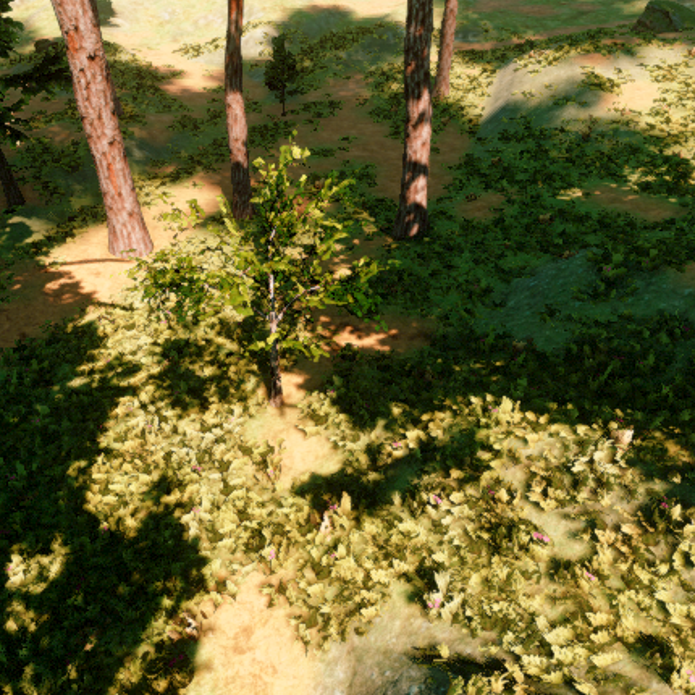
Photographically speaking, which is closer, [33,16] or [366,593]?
[366,593]

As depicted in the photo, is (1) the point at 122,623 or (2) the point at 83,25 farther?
(2) the point at 83,25

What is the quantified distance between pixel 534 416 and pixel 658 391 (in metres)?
2.02

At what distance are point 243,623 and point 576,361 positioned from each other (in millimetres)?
7727

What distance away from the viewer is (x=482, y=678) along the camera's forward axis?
5882 mm

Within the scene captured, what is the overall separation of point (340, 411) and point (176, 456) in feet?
11.0

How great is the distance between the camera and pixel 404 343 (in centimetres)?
1263

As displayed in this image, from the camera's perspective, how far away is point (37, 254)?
1539 cm

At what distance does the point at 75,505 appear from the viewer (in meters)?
9.21

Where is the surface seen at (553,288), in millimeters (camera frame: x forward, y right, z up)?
(12236, 4668, 1383)

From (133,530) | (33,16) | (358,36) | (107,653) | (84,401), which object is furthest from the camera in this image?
(33,16)

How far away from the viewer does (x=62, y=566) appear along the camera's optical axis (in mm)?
8306

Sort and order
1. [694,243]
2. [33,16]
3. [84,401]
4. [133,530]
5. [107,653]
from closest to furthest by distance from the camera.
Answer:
[107,653]
[133,530]
[84,401]
[694,243]
[33,16]

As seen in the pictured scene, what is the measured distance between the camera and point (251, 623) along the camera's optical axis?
7.81 metres

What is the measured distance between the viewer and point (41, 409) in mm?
10532

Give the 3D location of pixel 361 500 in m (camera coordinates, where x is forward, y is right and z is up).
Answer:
(8.84, 0.19, -2.55)

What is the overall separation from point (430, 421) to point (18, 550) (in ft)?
24.6

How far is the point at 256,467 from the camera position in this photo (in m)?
9.97

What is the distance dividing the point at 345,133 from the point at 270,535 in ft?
66.9

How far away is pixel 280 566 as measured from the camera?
8.39 meters

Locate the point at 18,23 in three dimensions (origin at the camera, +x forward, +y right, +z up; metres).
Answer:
(15.72, -10.79, 10.63)

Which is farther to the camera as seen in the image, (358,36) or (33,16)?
(33,16)

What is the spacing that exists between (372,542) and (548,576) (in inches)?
100
